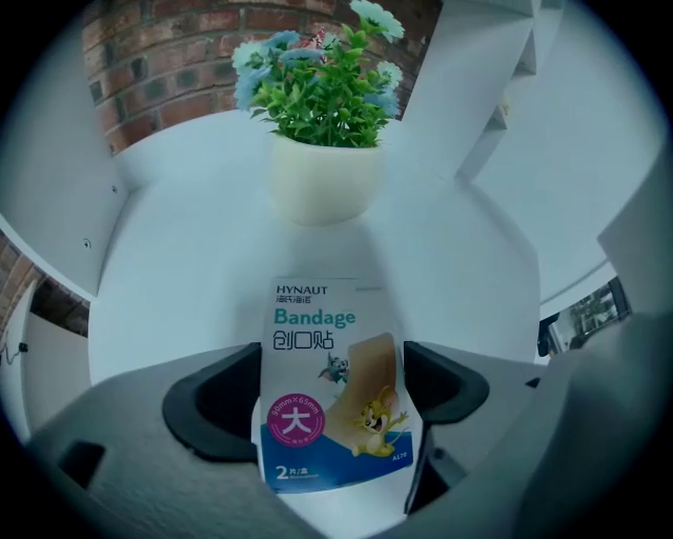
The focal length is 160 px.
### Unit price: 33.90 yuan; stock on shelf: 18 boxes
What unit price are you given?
33.90 yuan

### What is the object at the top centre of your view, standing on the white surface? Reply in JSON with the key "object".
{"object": "potted plant with flowers"}

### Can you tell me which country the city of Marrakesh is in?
Morocco

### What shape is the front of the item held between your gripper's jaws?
Its front is rectangular.

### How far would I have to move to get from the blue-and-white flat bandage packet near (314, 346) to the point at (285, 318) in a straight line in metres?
0.026

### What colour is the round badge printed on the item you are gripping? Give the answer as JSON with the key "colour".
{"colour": "purple"}

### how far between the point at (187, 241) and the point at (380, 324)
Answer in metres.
0.191

